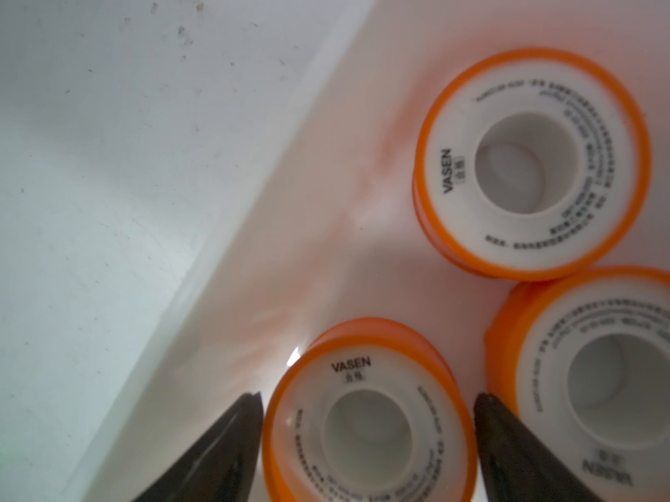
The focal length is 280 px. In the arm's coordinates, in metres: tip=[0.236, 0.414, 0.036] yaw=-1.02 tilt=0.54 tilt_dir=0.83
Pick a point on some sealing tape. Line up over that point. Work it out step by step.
Sealing tape: pixel (414, 457)
Where the gripper would land: (373, 379)
Gap right in the picture ≈ 0.016 m
Gap up in the picture ≈ -0.006 m
Picture right, in the arm's axes = (cos(yaw), sin(yaw)) = (cos(-1.02), sin(-1.02)) = (0.523, -0.852)
Picture up, in the arm's axes = (-sin(yaw), cos(yaw)) = (0.852, 0.523)
Move = gap right × picture right + gap up × picture up = 0.016 × (0.523, -0.852) + (-0.006) × (0.852, 0.523) = (0.003, -0.017) m
New position = tip + move = (0.236, 0.414) + (0.003, -0.017) = (0.239, 0.397) m
Length of the move = √(0.003² + (-0.017)²) = 0.017 m
Lined up before moving (within 0.02 m)? 0.017 < 0.02, so yes
